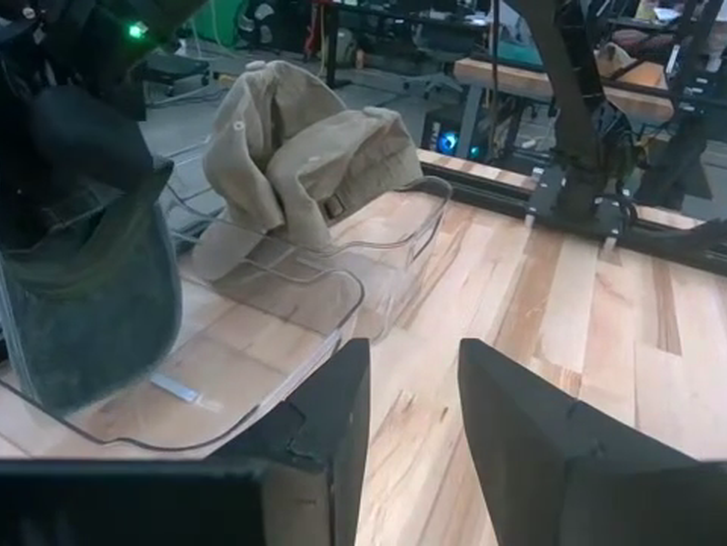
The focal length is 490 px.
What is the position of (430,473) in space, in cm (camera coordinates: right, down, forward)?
(4.6, 13.7, 33.2)

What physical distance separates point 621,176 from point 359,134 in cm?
42.3

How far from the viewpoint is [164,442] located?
332mm

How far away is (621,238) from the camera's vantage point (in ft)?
2.147

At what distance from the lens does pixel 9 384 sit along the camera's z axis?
1.170 ft

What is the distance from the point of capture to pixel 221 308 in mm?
461

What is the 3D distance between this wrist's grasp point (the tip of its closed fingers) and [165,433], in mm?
289

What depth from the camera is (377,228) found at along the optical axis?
0.636m

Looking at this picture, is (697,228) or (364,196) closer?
(364,196)

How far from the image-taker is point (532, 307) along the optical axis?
20.20 inches

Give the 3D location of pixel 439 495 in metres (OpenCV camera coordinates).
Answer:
(0.050, 0.146, 0.319)

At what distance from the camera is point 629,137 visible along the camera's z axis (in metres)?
0.615

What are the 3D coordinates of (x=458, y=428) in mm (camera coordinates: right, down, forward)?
(72, 118, 368)

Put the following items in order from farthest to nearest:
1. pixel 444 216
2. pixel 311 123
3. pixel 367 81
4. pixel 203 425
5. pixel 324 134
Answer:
pixel 367 81, pixel 444 216, pixel 311 123, pixel 324 134, pixel 203 425

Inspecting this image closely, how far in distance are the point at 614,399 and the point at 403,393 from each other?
18.1 centimetres

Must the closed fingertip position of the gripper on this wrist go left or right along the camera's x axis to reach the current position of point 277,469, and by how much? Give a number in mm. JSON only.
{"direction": "left", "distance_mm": 19}

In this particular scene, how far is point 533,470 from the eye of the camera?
68 mm

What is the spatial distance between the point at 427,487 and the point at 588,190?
48.8cm

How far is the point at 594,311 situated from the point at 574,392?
14.0 cm

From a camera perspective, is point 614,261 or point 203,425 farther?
point 614,261

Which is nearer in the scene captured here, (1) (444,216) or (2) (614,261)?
(2) (614,261)

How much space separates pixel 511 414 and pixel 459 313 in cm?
42.5

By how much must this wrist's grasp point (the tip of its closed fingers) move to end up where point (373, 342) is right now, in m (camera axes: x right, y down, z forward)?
(-0.003, 0.042, 0.334)

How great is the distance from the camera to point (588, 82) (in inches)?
21.85

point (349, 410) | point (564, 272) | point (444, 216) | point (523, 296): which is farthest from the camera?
point (444, 216)

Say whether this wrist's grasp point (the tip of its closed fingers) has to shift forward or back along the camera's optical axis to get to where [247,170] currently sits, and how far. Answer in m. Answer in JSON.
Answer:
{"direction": "forward", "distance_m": 0.256}

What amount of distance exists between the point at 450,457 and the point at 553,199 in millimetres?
467
